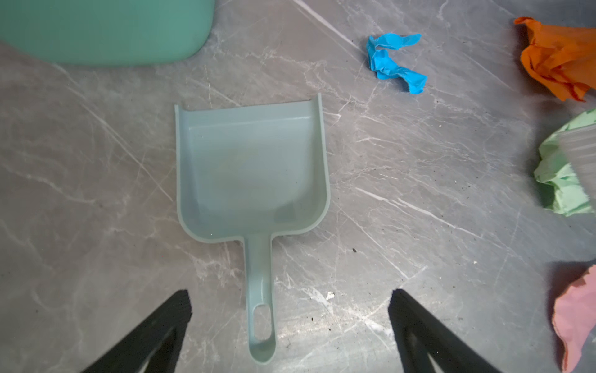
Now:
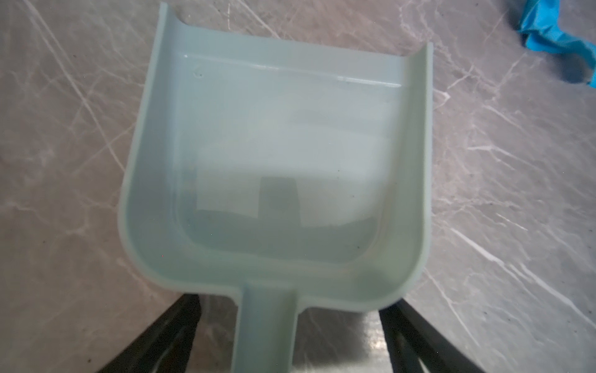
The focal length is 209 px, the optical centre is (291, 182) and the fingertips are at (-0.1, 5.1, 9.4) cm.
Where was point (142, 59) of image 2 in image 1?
[167, 135]
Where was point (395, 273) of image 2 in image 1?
[317, 212]
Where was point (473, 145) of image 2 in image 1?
[359, 139]
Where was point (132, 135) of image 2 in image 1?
[175, 176]
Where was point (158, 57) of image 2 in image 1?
[179, 133]
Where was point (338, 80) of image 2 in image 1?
[276, 122]
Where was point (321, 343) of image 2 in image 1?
[294, 266]
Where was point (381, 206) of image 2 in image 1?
[313, 183]
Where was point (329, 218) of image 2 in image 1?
[285, 197]
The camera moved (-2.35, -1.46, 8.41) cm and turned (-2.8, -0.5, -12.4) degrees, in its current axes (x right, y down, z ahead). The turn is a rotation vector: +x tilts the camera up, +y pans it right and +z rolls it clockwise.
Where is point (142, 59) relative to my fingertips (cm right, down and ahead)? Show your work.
Same point in image 1: (167, 135)
Lens distortion: small
With the camera's turn undone = (167, 135) rotated by (2.8, 0.5, 12.4) degrees = (182, 99)
Disparity in x = 182 - 142 = 40 px
Pixels from centre = 182 - 291 = -109 px
Depth = (focal length · move right - pixels from centre · move ahead) / disparity = (209 · (-2.35) - (-109) · 8.41) / 40 = (-491.15 - (-916.69)) / 40 = 425.54 / 40 = 10.6 cm
Right of the camera ≈ -7.5 cm
Down from the camera ≈ -5.8 cm
Offset = (right, down, depth) - fingertips = (-7.5, -5.8, 10.6) - (-0.1, 5.1, 9.4) = (-7.4, -10.9, 1.2) cm
Would closing now pinch that exact spot? no
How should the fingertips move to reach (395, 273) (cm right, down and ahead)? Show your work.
Same point in image 1: (317, 212)
Lens distortion: small
With the camera's turn undone = (317, 212) rotated by (2.8, 0.5, 12.4) degrees = (313, 207)
Disparity in x = 313 - 395 = -82 px
Pixels from centre = 313 - 291 = 22 px
Depth = (focal length · move right - pixels from centre · move ahead) / disparity = (209 · (-2.35) - 22 · 8.41) / (-82) = (-491.15 - 185.02) / (-82) = -676.17 / (-82) = 8.2 cm
Right of the camera ≈ 4.1 cm
Down from the camera ≈ 3.3 cm
Offset = (right, down, depth) - fingertips = (4.1, 3.3, 8.2) - (-0.1, 5.1, 9.4) = (4.2, -1.8, -1.2) cm
Would closing now pinch that exact spot? no
